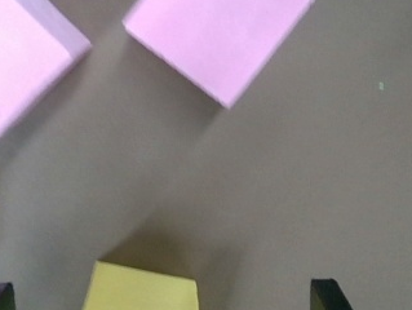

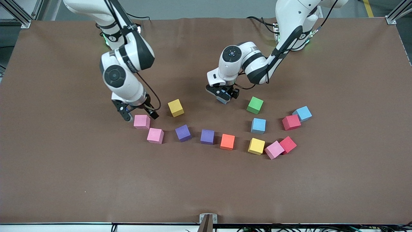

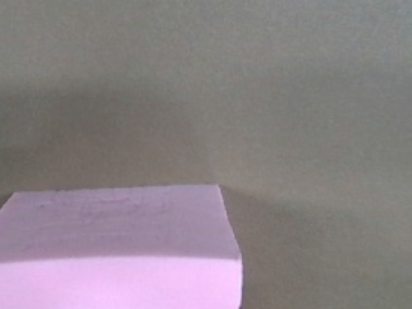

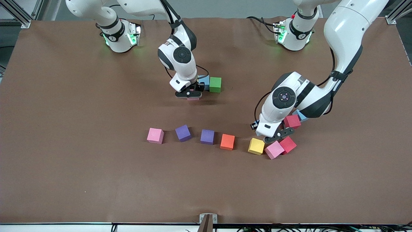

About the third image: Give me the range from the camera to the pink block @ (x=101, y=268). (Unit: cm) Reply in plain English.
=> The distance from the camera to the pink block @ (x=101, y=268) is 11.9 cm.
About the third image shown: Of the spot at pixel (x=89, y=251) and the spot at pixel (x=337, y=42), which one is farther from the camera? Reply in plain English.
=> Given the spot at pixel (x=337, y=42) and the spot at pixel (x=89, y=251), the farther one from the lens is the spot at pixel (x=337, y=42).
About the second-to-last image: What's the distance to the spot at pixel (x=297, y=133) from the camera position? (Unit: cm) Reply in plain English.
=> Relative to the camera, the spot at pixel (x=297, y=133) sits at a depth of 17.6 cm.
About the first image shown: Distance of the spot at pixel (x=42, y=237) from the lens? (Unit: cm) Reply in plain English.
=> Looking through the camera, the spot at pixel (x=42, y=237) is about 29.9 cm away.
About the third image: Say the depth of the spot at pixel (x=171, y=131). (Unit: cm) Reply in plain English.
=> The estimated depth of the spot at pixel (x=171, y=131) from the camera is 17.3 cm.
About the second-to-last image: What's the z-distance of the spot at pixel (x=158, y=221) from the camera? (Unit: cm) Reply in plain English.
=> Seen from the camera, the spot at pixel (x=158, y=221) lies at a depth of 14.3 cm.
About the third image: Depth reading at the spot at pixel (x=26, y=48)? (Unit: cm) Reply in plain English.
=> The spot at pixel (x=26, y=48) appears at a camera distance of 16.4 cm.
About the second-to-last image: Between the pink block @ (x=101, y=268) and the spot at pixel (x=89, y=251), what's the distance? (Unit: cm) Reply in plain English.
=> The direct distance between the pink block @ (x=101, y=268) and the spot at pixel (x=89, y=251) works out to 0.6 cm.
